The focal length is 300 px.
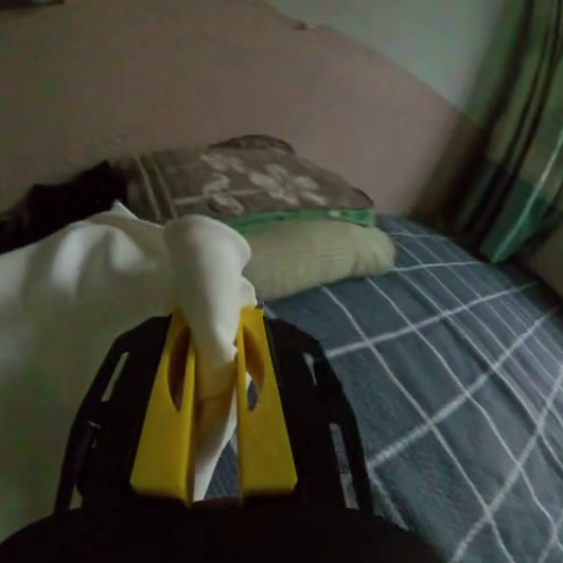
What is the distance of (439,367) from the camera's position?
0.563m

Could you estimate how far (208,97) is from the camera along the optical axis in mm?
640

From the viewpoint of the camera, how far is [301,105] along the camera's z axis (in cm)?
77.6

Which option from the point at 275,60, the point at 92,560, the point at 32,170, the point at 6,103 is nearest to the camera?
the point at 92,560

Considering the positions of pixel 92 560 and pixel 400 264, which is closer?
pixel 92 560

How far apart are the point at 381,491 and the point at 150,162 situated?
69.6 centimetres

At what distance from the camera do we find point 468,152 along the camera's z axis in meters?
1.284

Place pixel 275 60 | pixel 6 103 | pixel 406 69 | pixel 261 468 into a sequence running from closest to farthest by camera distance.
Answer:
pixel 261 468
pixel 6 103
pixel 275 60
pixel 406 69

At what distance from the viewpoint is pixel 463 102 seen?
1.077 m

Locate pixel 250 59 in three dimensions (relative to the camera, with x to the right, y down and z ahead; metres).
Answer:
(-0.054, -0.553, 0.631)

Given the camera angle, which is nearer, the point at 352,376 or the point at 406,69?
the point at 352,376

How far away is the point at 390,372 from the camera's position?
20.05 inches

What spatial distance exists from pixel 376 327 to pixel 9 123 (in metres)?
0.908

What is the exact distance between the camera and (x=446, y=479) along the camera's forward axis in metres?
0.360

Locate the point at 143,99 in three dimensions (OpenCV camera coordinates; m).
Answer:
(-0.294, -0.427, 0.564)

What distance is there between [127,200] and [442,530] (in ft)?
2.414

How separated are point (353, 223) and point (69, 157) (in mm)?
669

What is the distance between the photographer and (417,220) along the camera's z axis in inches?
51.54

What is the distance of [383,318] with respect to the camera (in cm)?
63.3

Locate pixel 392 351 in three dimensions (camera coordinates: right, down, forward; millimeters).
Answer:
(221, 131, 557)

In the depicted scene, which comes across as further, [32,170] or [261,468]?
[32,170]

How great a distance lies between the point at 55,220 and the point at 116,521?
0.623 meters

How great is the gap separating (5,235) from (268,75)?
719mm
